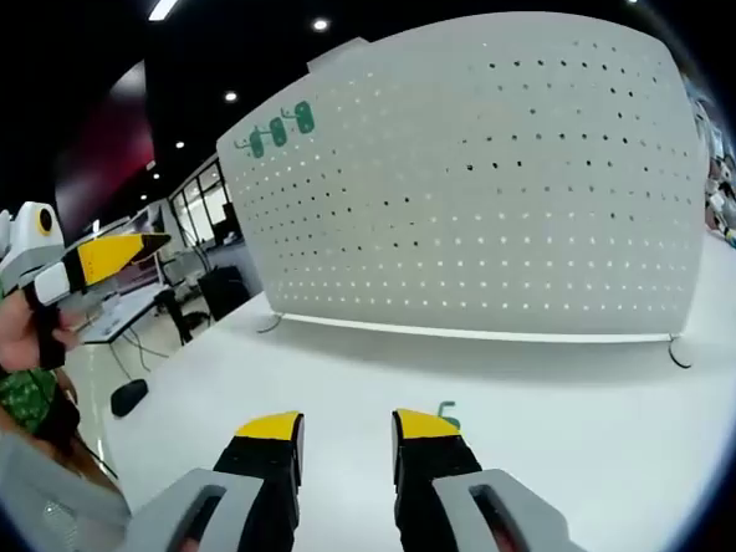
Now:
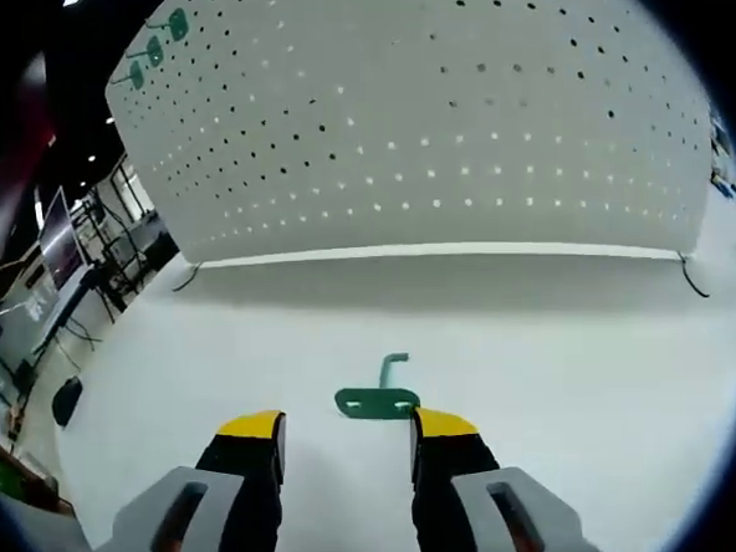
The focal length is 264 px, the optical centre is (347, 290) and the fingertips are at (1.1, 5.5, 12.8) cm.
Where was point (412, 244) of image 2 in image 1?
[460, 330]
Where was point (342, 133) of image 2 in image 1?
[424, 228]
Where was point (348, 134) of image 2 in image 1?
[430, 229]
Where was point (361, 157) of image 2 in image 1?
[436, 248]
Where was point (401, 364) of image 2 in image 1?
[449, 409]
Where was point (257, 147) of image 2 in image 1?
[358, 231]
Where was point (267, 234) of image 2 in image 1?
[349, 300]
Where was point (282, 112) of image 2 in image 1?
[383, 202]
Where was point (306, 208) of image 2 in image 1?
[388, 280]
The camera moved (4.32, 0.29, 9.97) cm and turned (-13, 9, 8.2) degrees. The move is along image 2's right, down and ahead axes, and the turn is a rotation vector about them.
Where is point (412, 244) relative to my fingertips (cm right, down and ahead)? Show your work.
In image 1: (460, 330)
Lens distortion: too large to triangulate
Depth ~ 23.0 cm
Right of the camera ~ 5.8 cm
Down from the camera ~ -4.2 cm
From the fingertips = (right, down, depth) - fingertips = (5.8, -4.2, 23.0) - (1.1, 5.5, 12.8) = (4.7, -9.7, 10.2) cm
Is that point where the fingertips would close? no
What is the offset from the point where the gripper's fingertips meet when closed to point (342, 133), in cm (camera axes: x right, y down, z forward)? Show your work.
In image 1: (424, 228)
Lens distortion: too large to triangulate
Depth ~ 17.8 cm
Right of the camera ~ -0.4 cm
Down from the camera ~ -12.2 cm
From the fingertips = (right, down, depth) - fingertips = (-0.4, -12.2, 17.8) - (1.1, 5.5, 12.8) = (-1.5, -17.7, 5.0) cm
Is that point where the fingertips would close? no
